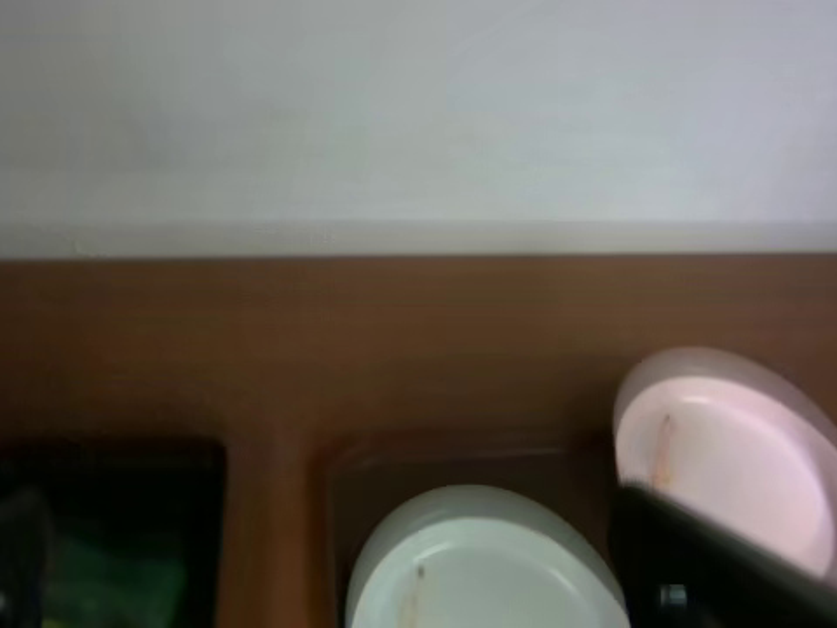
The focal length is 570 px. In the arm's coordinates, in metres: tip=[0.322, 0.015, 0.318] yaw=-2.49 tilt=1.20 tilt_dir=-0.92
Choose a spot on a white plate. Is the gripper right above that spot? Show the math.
White plate: at (476, 560)
Going straight down, the gripper lands: below the image
Error right in the image ≈ 0.110 m
Error up in the image ≈ 0.108 m
Image right, in the arm's axes = (cos(yaw), sin(yaw)) = (cos(-2.49), sin(-2.49)) = (-0.795, -0.606)
Image up, in the arm's axes = (-sin(yaw), cos(yaw)) = (0.606, -0.795)
Move = error right × image right + error up × image up = 0.110 × (-0.795, -0.606) + 0.108 × (0.606, -0.795) = (-0.022, -0.153) m
Target = tip + move = (0.322, 0.015) + (-0.022, -0.153) = (0.300, -0.138) m
Distance to move = √((-0.022)² + (-0.153)²) = 0.155 m
Lined up (within 0.02 m)? 0.155 ≥ 0.02, so no
